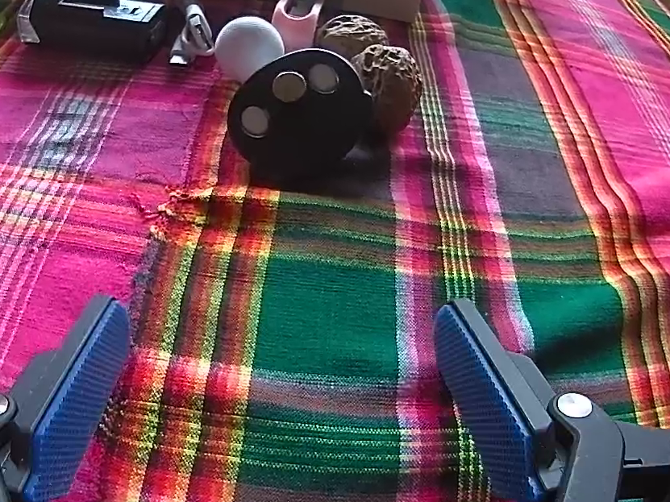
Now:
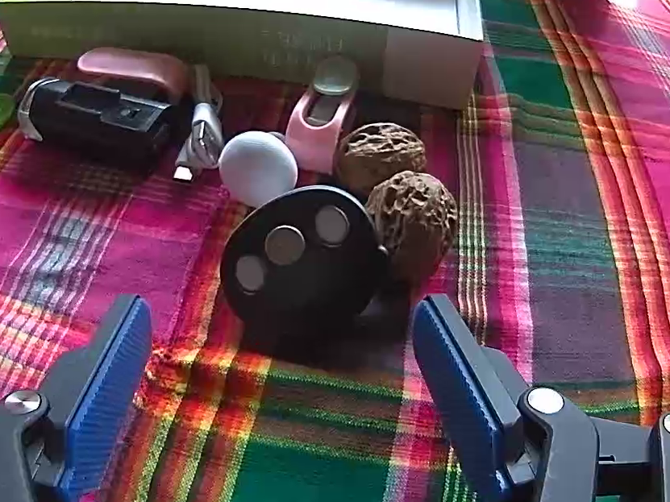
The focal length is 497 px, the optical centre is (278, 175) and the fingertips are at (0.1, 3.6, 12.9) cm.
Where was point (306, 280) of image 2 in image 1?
[302, 125]
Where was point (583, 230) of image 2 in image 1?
[523, 110]
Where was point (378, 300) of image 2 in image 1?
[360, 147]
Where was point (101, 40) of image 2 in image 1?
out of view
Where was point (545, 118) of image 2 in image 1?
[482, 33]
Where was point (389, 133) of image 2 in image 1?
[359, 21]
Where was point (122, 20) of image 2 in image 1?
out of view
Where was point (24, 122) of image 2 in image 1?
[23, 25]
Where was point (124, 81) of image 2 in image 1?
out of view
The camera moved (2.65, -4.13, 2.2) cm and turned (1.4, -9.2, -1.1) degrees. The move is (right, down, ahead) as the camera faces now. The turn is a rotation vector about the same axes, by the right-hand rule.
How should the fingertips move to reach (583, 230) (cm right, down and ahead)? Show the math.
Same point in image 1: (523, 110)
Lens distortion: too large to triangulate
Depth ≈ 15.4 cm
Right of the camera ≈ 11.0 cm
Down from the camera ≈ 2.0 cm
From the fingertips = (right, down, depth) − fingertips = (11.0, 2.0, 15.4) − (0.1, 3.6, 12.9) = (10.9, -1.6, 2.5) cm
Between the fingers? no
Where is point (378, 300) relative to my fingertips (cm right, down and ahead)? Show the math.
Same point in image 1: (360, 147)
Lens distortion: small
With the camera's turn undone = (360, 147) rotated by (-1.4, 9.2, 1.1) degrees = (445, 161)
Parallax in y = 161 − 300 = -139 px
Pixels from centre = 161 − 175 = -14 px
Depth = (focal length × move down − pixels from centre × move ahead) ÷ parallax = (497 × (-4.13) − (-14) × 2.2) ÷ (-139) = (-2052.61 − (-30.8)) ÷ (-139) = -2021.81 ÷ (-139) = 14.5 cm
Right of the camera ≈ 3.0 cm
Down from the camera ≈ 3.8 cm
From the fingertips = (right, down, depth) − fingertips = (3.0, 3.8, 14.5) − (0.1, 3.6, 12.9) = (2.9, 0.2, 1.6) cm
Between the fingers? maybe
